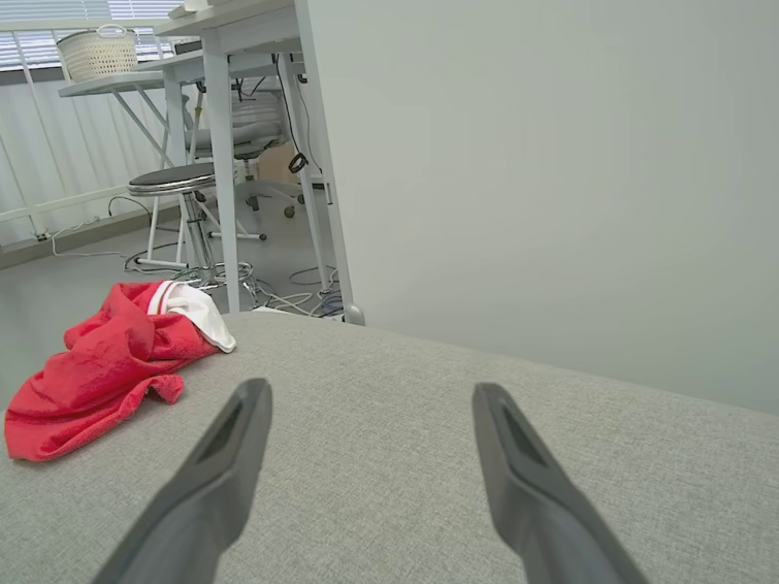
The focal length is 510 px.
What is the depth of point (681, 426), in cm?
32.9
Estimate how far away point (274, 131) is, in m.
2.549
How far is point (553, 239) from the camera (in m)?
0.594
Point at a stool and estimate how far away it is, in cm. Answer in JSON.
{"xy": [183, 179], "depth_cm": 140.8}
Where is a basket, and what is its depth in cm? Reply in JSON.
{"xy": [95, 50], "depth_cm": 189.1}
